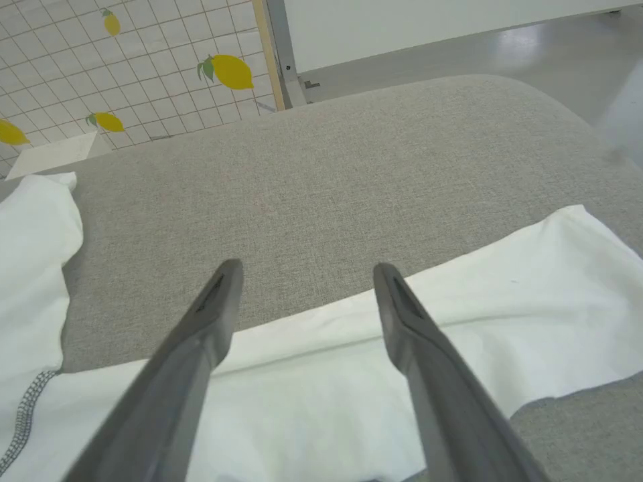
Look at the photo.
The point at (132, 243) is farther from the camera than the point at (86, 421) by 7.7 cm.
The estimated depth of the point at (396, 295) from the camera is 9.4 cm.
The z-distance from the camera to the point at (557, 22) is 108.5 cm.
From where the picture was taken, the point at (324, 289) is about 21.4 cm away.
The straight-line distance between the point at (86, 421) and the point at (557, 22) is 151.4 cm.
